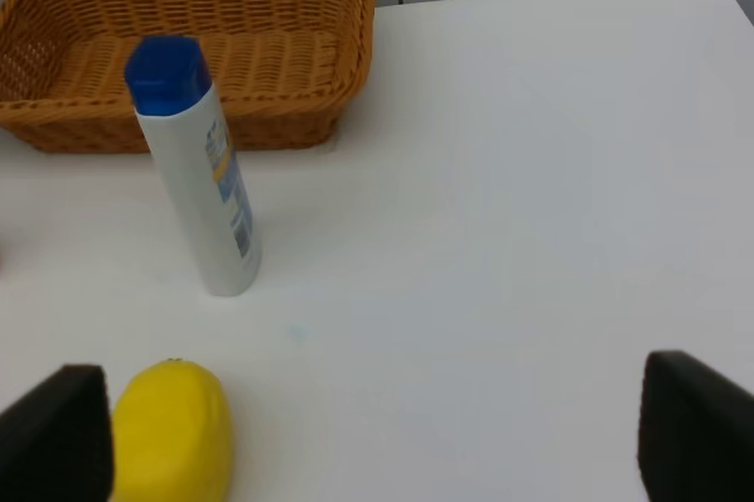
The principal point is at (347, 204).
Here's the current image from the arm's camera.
(1) Estimate the position of the lemon with respect to the gripper's fingertips: three numbers x, y, z in mm, camera axes x right, y forward, z up.
Solution: [-87, 237, -76]
(2) Using the camera's axis convention (x right, y forward, z up), give the vector in mm that goes from the gripper's fingertips to the upright tube.
Solution: [-83, 277, 43]
